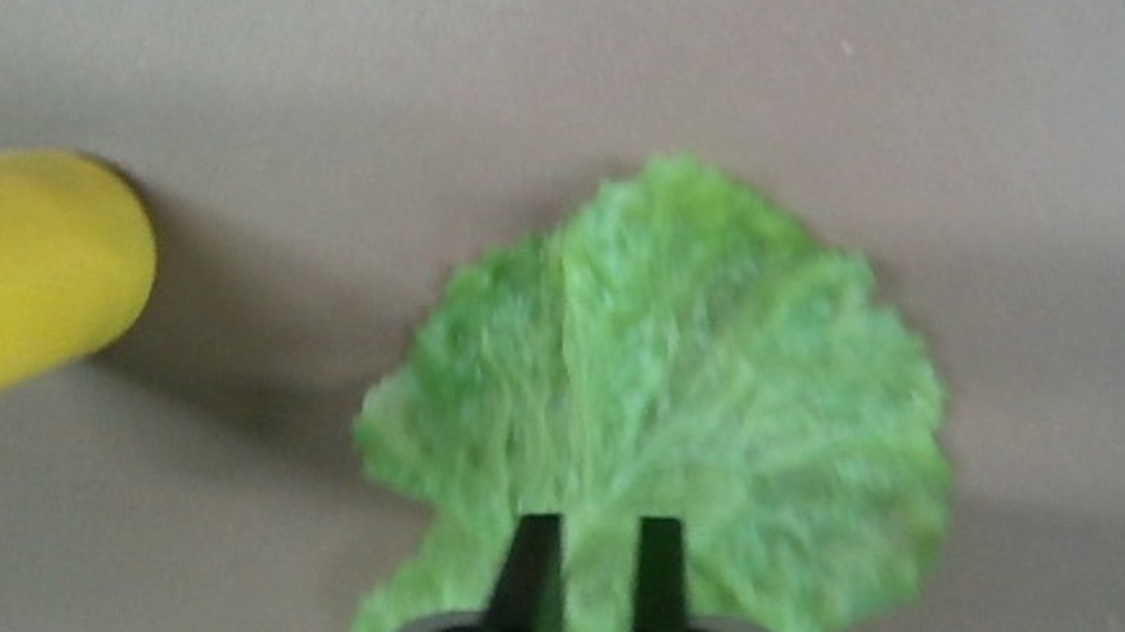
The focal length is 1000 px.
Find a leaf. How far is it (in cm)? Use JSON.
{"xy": [671, 355], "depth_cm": 19.7}
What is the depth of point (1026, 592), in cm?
22.5
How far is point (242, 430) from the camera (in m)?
0.236
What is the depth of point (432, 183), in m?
0.222
